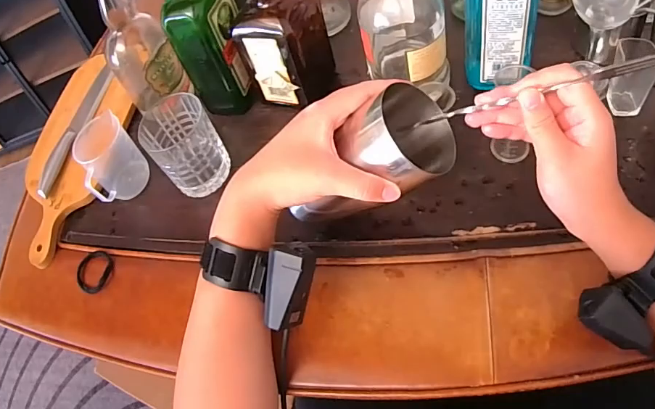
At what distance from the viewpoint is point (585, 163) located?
10.22 inches

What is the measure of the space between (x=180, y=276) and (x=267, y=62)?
0.847ft

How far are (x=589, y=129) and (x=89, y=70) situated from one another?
731 millimetres

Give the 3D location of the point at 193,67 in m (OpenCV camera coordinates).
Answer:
(-0.166, -0.156, 0.501)

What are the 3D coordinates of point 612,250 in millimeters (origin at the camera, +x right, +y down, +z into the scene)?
(204, 41, 278)

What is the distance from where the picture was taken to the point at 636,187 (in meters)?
0.396

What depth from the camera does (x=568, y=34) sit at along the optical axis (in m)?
0.511

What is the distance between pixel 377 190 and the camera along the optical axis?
0.329 m

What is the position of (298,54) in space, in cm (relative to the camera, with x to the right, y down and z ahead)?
(-3.6, -16.3, 47.5)

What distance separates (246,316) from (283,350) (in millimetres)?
46

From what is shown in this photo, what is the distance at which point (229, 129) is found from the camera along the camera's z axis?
0.576 meters

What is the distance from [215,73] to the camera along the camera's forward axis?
1.682ft

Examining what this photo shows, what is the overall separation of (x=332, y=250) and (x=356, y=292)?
2.06 inches

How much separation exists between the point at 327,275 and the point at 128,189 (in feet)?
0.965

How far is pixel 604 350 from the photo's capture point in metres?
0.326

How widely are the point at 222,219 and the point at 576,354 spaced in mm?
320

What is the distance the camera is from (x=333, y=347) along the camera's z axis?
15.50 inches

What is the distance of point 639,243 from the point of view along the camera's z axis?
26.4 centimetres
